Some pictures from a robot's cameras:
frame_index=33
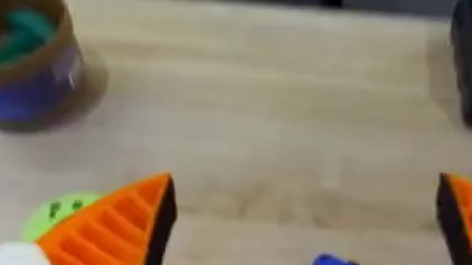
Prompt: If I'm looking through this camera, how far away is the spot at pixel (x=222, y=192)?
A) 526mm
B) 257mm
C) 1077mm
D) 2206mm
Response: A

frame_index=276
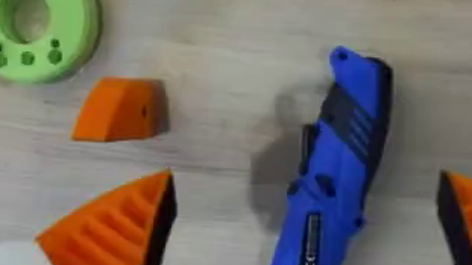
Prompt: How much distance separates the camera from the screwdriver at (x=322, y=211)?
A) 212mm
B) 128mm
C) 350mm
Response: C

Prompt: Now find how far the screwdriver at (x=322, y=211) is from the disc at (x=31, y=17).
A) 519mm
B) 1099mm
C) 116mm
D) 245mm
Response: D

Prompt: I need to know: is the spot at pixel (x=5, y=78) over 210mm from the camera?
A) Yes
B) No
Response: A

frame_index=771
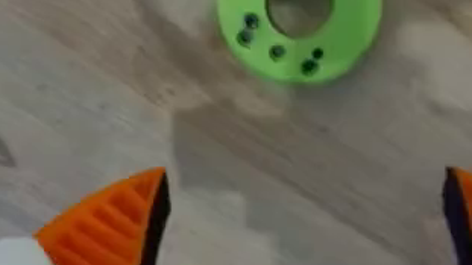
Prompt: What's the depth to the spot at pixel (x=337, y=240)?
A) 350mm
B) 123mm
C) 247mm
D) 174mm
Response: A

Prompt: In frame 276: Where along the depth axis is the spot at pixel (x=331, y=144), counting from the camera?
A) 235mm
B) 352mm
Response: B

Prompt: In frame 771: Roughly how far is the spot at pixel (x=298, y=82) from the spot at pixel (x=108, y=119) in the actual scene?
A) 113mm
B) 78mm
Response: A

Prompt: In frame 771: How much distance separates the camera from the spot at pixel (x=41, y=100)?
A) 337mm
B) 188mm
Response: A

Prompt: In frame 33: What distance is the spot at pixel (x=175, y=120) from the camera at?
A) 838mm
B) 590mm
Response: B

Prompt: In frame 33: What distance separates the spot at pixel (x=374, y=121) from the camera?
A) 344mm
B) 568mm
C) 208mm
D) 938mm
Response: B

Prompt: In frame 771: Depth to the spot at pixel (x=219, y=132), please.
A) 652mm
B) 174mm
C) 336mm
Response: C

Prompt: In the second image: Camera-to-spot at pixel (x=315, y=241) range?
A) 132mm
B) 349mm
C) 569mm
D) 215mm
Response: B

